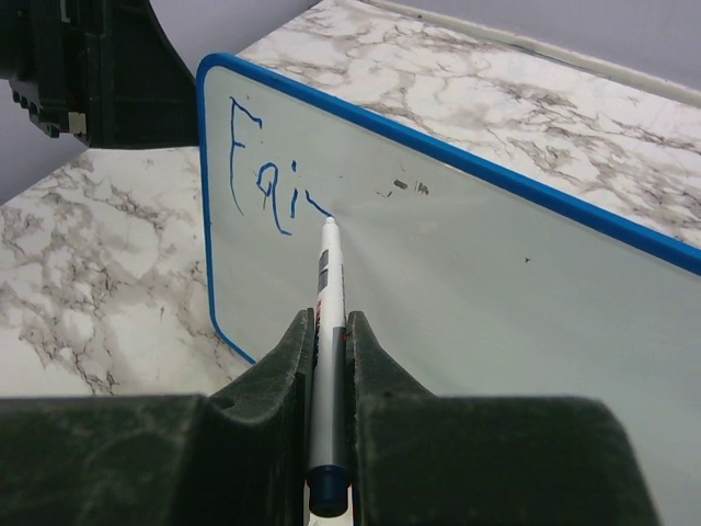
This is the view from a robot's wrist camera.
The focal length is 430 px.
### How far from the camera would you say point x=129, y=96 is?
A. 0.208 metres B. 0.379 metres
A.

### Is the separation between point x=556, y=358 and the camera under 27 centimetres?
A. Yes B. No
A.

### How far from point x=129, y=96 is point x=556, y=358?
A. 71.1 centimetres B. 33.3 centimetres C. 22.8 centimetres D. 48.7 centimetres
C.

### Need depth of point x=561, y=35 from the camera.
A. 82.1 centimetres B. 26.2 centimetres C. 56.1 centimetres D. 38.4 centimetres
C.

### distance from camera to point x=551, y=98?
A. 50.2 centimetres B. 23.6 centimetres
A.

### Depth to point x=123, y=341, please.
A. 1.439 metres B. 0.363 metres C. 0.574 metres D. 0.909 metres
B.

